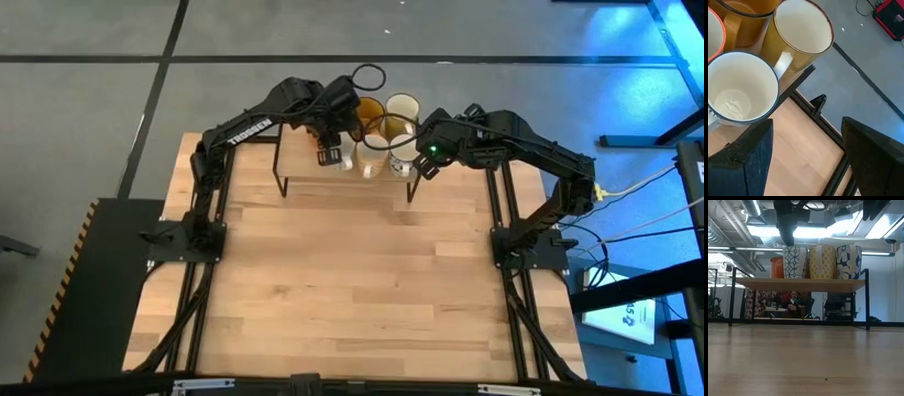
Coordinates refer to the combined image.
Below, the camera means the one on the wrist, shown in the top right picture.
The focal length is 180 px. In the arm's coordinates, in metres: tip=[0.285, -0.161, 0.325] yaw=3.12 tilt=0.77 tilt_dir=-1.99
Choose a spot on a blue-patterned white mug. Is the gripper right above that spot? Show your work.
Blue-patterned white mug: at (741, 89)
Where the gripper would land: (744, 151)
Error right in the image ≈ -0.034 m
Error up in the image ≈ 0.075 m
Image right, in the arm's axes = (cos(yaw), sin(yaw)) = (cos(3.12), sin(3.12)) = (-1.000, 0.022)
Image up, in the arm's axes = (-sin(yaw), cos(yaw)) = (-0.022, -1.000)
Move = error right × image right + error up × image up = -0.034 × (-1.000, 0.022) + 0.075 × (-0.022, -1.000) = (0.032, -0.076) m
Target = tip + move = (0.285, -0.161) + (0.032, -0.076) = (0.317, -0.237) m
Length of the move = √(0.032² + (-0.076)²) = 0.082 m
Lined up (within 0.02 m)? 0.082 ≥ 0.02, so no
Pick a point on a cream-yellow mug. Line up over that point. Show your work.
Cream-yellow mug: at (801, 27)
Where the gripper would land: (744, 151)
Error right in the image ≈ 0.035 m
Error up in the image ≈ 0.156 m
Image right, in the arm's axes = (cos(yaw), sin(yaw)) = (cos(3.12), sin(3.12)) = (-1.000, 0.022)
Image up, in the arm's axes = (-sin(yaw), cos(yaw)) = (-0.022, -1.000)
Move = error right × image right + error up × image up = 0.035 × (-1.000, 0.022) + 0.156 × (-0.022, -1.000) = (-0.038, -0.155) m
Target = tip + move = (0.285, -0.161) + (-0.038, -0.155) = (0.247, -0.316) m
Length of the move = √((-0.038)² + (-0.155)²) = 0.160 m
Lined up before moving (within 0.02 m)? 0.160 ≥ 0.02, so no
